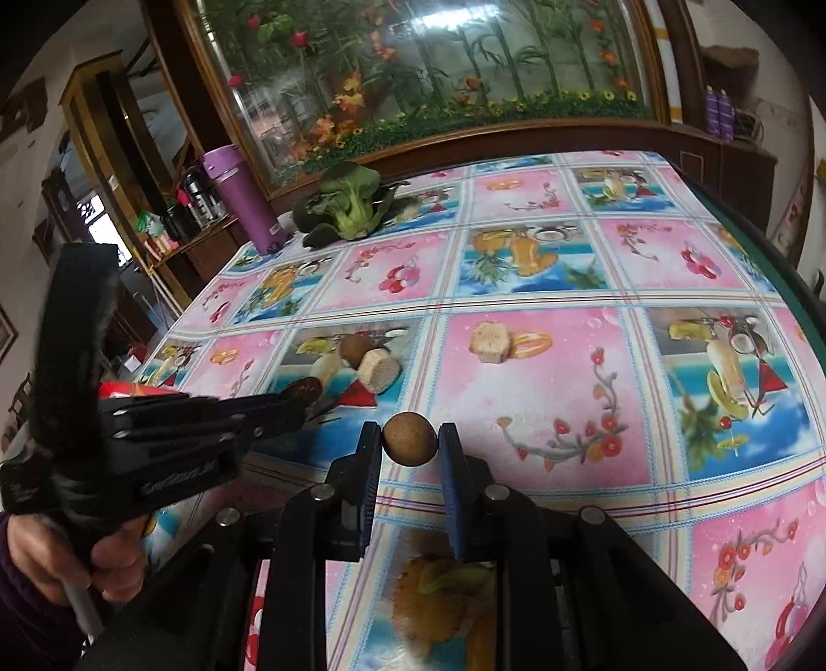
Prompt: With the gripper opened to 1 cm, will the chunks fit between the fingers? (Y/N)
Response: N.

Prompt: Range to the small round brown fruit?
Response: 11.2 cm.

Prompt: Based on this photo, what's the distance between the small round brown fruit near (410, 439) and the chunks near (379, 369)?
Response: 8.7 cm.

